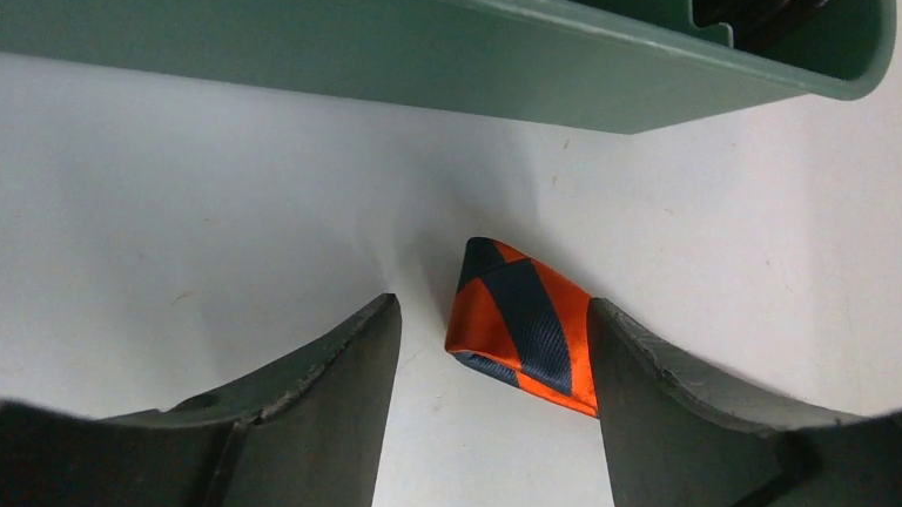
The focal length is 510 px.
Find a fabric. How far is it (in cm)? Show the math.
Position in the image: (516, 337)
Edges: (508, 384), (555, 272)
Size in pixels = √((555 - 508)² + (384 - 272)²) = 121 px
True size ≈ 3.7 cm
Depth = focal length × true size / size in pixels = 510 × 3.7 / 121 = 15.6 cm
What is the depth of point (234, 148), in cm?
13.5
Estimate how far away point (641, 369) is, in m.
0.093
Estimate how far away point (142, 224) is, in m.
0.125
